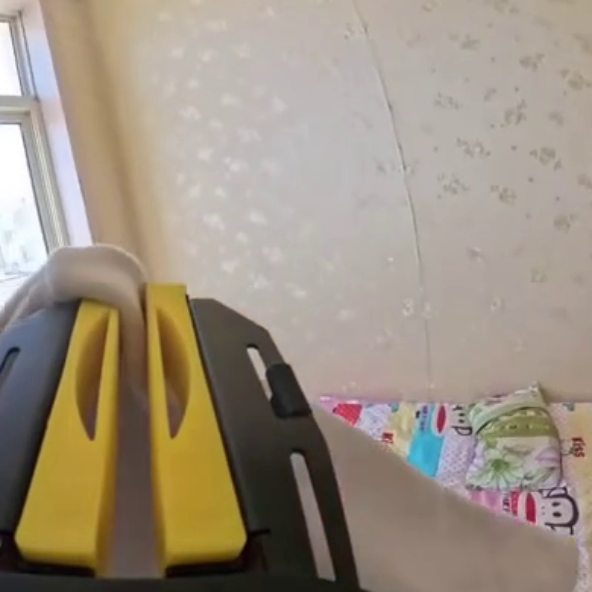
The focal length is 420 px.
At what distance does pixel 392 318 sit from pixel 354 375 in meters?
0.27

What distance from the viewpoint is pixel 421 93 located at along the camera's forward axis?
125.8 cm

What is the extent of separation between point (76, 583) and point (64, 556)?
1.1 cm

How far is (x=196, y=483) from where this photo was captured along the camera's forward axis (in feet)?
0.22

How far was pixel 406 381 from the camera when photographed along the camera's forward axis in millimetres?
1526

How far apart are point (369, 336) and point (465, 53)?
3.151ft

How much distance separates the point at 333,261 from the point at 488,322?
564 millimetres

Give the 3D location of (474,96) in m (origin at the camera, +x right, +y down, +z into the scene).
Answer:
(0.566, -0.562, 1.189)

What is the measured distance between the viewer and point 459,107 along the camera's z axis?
121.9 centimetres

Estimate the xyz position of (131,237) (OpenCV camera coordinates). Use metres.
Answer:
(-0.822, -0.304, 2.040)

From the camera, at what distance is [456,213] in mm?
1314

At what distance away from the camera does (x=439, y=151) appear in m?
1.28

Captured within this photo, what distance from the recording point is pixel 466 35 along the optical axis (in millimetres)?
1140

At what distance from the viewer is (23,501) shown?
0.177ft

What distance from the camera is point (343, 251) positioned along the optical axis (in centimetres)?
153.0

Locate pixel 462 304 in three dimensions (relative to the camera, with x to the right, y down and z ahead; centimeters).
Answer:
(53.7, 2.4, 137.4)

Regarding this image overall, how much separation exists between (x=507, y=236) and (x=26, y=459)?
1.40 m

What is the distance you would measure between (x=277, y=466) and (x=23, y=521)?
45mm
